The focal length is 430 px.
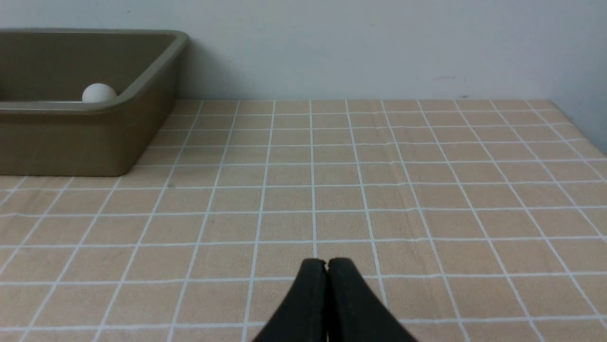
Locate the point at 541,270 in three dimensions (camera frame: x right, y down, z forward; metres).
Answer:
(0.189, 0.076, 0.344)

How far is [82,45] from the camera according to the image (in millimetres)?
534

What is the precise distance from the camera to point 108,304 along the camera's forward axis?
1.005 feet

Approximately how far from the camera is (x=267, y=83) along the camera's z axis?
0.59 meters

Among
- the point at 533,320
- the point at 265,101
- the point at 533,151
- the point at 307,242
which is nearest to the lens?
the point at 533,320

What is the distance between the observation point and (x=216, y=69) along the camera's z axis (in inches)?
22.67

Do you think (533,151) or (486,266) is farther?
(533,151)

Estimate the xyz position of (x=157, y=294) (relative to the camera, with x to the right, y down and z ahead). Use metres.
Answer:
(-0.107, 0.087, 0.314)

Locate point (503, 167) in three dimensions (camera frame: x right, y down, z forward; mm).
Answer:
(214, -7, 464)

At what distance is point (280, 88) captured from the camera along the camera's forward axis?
592 millimetres

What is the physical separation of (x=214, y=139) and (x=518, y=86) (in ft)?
1.37

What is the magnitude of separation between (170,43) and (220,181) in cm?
21.2

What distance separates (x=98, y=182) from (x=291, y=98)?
0.28 meters

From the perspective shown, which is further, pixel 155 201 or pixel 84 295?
pixel 155 201

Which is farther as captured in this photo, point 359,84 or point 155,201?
point 359,84

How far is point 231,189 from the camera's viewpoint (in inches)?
16.64

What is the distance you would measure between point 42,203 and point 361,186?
30.1cm

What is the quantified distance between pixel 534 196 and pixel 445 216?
4.02 inches

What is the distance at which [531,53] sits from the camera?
1.865ft

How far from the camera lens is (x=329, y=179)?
1.443ft

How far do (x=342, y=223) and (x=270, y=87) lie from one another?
10.87 inches

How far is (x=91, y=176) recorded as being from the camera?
1.424ft

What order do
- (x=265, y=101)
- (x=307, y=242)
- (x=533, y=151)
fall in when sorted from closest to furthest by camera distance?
(x=307, y=242) < (x=533, y=151) < (x=265, y=101)
